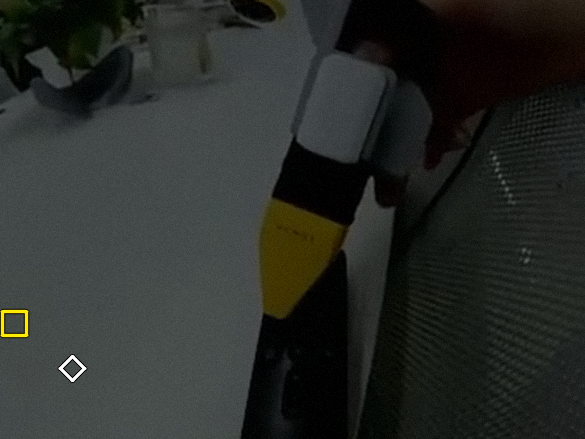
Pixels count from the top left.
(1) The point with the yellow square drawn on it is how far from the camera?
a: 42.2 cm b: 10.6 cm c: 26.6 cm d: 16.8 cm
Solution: d: 16.8 cm
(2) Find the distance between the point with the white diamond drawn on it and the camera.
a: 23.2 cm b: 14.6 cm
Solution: b: 14.6 cm
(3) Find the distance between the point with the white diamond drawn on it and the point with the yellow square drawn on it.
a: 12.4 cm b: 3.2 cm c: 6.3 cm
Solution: c: 6.3 cm
